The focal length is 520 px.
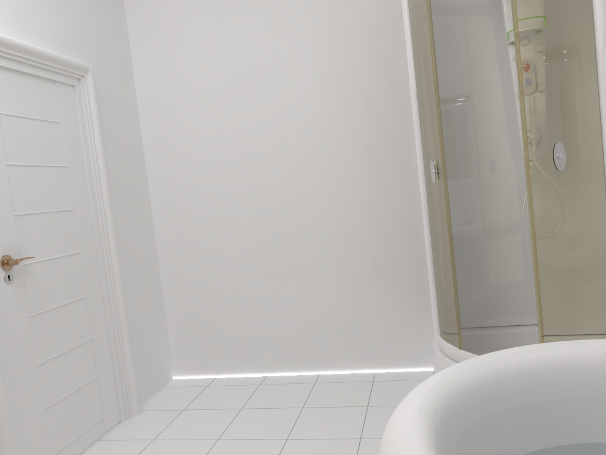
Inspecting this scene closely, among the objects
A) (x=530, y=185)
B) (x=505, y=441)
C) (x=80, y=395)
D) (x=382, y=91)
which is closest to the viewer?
(x=505, y=441)

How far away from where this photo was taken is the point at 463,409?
3.69 feet

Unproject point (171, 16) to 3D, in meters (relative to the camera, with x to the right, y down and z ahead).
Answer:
(-0.79, -1.27, 3.15)

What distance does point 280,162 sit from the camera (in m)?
3.09

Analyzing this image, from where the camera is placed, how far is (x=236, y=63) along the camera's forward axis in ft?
10.1

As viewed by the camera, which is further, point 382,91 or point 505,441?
point 382,91

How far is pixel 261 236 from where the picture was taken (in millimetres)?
3158

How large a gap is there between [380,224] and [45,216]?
173cm

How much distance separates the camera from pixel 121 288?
9.16 feet

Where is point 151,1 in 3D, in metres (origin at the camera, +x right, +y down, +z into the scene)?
(-0.92, -1.36, 3.17)

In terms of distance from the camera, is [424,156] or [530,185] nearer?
[530,185]

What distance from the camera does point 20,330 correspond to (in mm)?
2147

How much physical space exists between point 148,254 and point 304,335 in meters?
1.07

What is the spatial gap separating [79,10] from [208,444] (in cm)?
228

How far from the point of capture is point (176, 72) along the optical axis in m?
3.18

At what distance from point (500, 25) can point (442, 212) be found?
3.69 feet

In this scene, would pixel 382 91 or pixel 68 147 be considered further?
pixel 382 91

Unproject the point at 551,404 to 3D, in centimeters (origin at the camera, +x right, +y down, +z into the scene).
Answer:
(59, 42, 124)

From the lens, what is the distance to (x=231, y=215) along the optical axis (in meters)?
3.19

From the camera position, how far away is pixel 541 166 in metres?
1.98

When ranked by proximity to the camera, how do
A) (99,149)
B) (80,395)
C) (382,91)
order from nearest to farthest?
(80,395), (99,149), (382,91)

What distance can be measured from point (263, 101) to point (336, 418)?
1790 mm

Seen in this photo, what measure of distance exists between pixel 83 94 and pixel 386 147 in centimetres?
163
